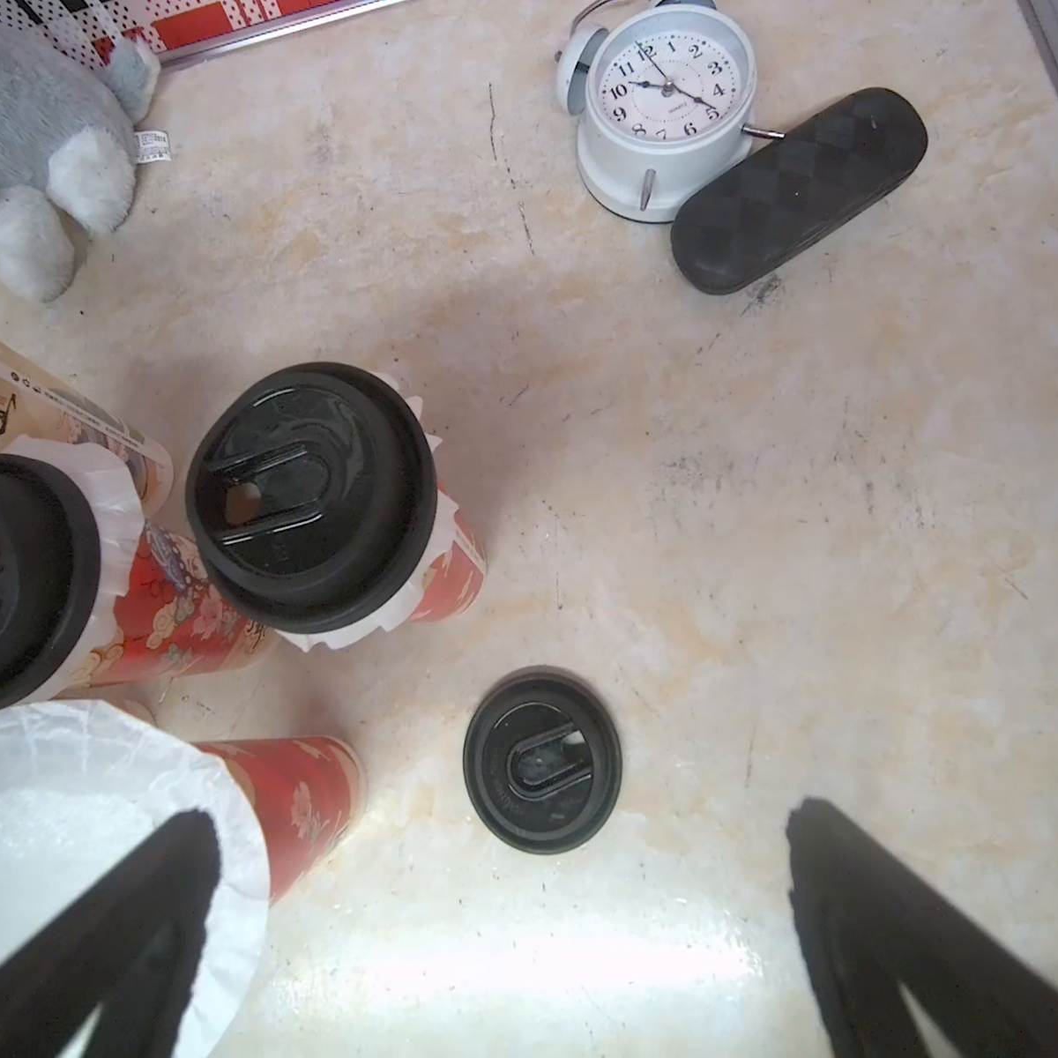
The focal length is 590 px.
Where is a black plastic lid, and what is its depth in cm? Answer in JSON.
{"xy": [540, 758], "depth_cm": 32.6}
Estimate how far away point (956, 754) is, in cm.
30.9
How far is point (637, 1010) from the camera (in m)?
0.31
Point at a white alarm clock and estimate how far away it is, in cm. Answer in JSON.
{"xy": [658, 82], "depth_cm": 37.6}
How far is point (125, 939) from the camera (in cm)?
7.6
